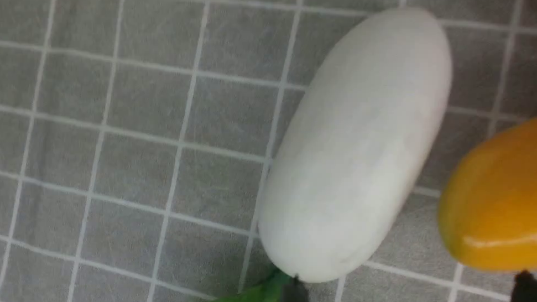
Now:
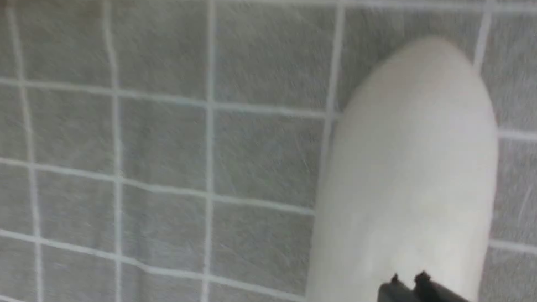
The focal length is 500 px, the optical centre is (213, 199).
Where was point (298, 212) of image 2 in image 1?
[186, 71]
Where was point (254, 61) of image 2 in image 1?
out of view
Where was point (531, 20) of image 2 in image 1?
out of view
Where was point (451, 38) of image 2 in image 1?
out of view
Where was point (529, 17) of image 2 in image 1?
out of view
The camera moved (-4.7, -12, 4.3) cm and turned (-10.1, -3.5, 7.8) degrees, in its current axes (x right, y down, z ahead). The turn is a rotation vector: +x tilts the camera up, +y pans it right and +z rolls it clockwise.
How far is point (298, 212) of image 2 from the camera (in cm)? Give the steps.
In image 1: (186, 71)
Lens distortion: small
With the camera's turn undone = (186, 71) rotated by (10.1, 3.5, -7.8) degrees = (191, -25)
Disparity in y = -25 - 212 = -237 px
Pixels from centre = -25 - 199 = -224 px
Depth = (focal length * move down - pixels from centre * move ahead) / disparity = (500 * (-12) - (-224) * 4.3) / (-237) = (-6000 - (-963.2)) / (-237) = -5036.8 / (-237) = 21.3 cm
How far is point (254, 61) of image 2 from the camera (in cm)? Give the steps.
In image 1: out of view, so can't triangulate
Depth: about 20.2 cm
